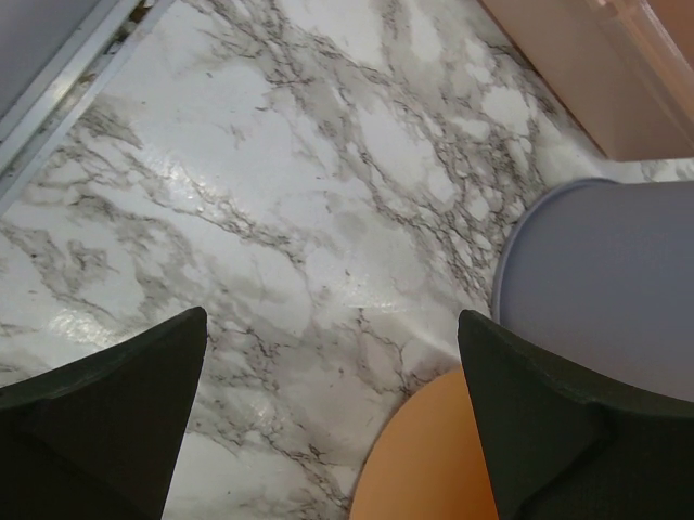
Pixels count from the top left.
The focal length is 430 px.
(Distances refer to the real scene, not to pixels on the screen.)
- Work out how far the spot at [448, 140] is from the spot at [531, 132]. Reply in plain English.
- The distance is about 9.5 cm.
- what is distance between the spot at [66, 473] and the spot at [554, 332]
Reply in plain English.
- The distance is about 37.7 cm.
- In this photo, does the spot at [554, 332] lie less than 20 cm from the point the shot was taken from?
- No.
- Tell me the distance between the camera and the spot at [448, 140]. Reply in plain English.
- Depth: 37.8 cm.
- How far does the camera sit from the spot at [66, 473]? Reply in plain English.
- Looks like 7.5 cm.
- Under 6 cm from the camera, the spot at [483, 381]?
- No.
